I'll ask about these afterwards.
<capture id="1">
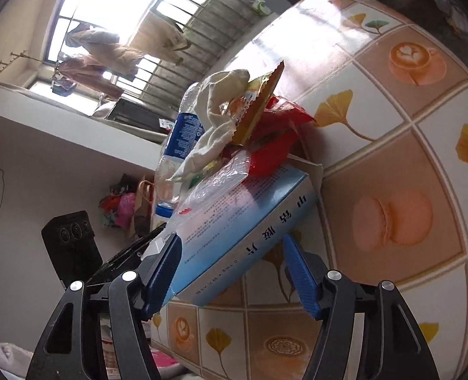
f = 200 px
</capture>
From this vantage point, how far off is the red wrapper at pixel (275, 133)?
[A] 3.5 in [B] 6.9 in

B

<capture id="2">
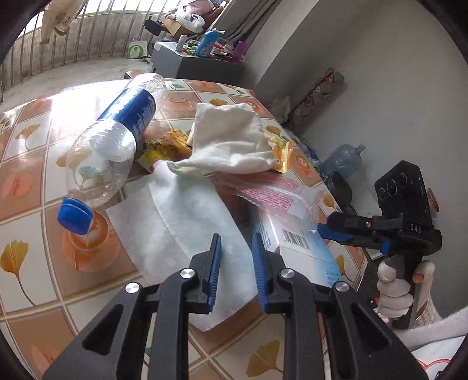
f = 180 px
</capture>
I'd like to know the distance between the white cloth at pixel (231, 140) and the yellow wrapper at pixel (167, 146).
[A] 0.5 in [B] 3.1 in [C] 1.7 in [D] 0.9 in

B

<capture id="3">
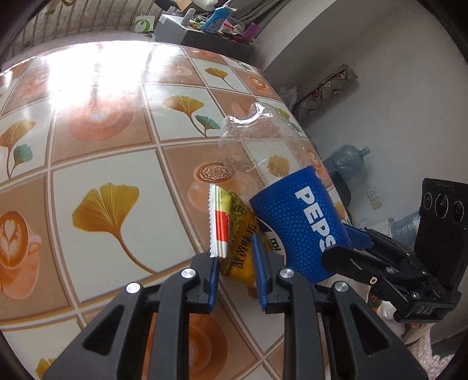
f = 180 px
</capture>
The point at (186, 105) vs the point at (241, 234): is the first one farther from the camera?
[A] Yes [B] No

A

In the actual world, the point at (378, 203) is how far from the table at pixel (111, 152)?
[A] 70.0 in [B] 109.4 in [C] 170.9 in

A

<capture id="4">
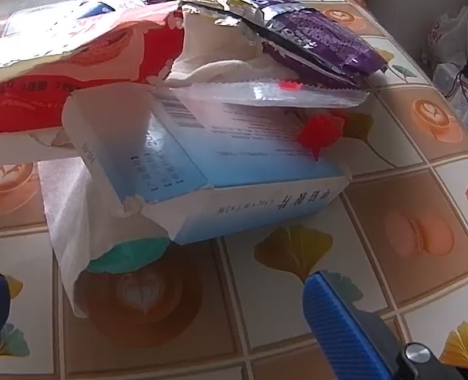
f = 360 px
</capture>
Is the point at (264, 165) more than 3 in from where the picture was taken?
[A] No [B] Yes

B

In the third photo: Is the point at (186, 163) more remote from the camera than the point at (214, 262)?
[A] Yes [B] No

A

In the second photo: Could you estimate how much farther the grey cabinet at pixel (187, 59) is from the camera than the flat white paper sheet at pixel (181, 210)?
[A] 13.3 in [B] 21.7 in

B

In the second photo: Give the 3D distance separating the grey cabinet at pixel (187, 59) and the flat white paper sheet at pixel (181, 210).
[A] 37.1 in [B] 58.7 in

A

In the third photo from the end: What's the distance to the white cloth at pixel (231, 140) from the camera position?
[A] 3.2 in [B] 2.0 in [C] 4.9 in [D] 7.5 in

D

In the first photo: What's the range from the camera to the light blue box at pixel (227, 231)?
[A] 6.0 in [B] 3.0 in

A

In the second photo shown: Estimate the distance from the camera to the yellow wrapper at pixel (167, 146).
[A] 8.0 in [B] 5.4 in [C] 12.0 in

A

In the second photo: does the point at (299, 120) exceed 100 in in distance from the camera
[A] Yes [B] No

B

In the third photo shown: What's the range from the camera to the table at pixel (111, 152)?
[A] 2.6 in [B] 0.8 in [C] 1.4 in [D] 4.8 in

D

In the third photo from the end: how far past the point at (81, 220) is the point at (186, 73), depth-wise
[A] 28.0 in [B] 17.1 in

A

